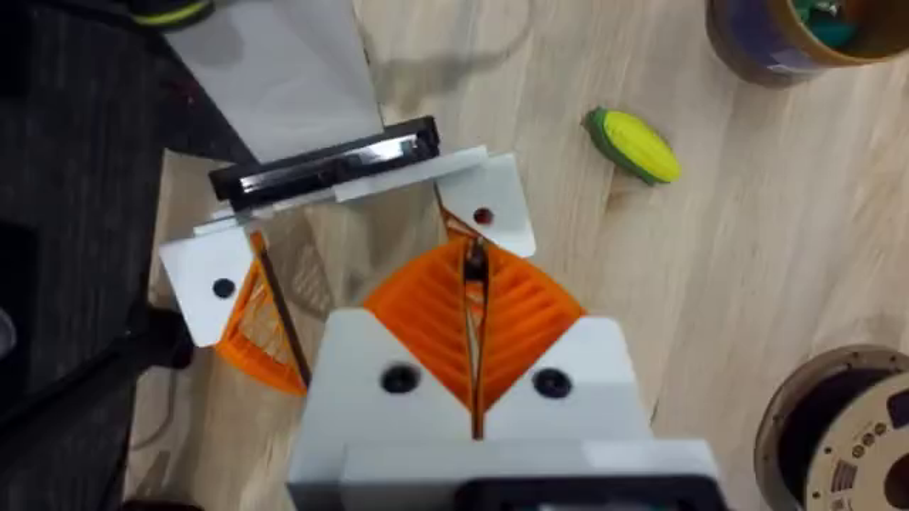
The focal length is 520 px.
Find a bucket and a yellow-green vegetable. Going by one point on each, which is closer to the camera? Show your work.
Bucket: at (796, 36), depth ≈ 36.1 cm
Yellow-green vegetable: at (635, 145), depth ≈ 41.2 cm
Compare the depths: 36.1 < 41.2
Closer: bucket
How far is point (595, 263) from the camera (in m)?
0.454
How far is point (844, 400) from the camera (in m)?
0.457
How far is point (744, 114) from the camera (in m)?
0.450
